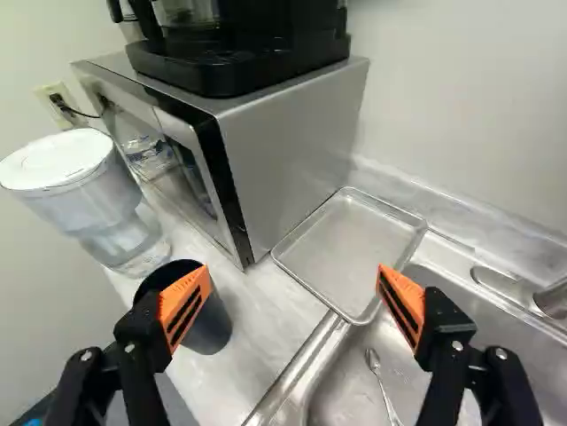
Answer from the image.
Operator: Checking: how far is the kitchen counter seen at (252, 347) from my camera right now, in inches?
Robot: About 14 inches.
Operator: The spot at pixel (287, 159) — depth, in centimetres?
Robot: About 34 centimetres.
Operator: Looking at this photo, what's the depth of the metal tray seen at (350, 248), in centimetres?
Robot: About 49 centimetres.
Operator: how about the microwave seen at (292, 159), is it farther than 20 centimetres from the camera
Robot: Yes.
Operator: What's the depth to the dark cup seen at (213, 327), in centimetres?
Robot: About 29 centimetres.
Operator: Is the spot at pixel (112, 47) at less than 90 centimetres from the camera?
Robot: Yes.
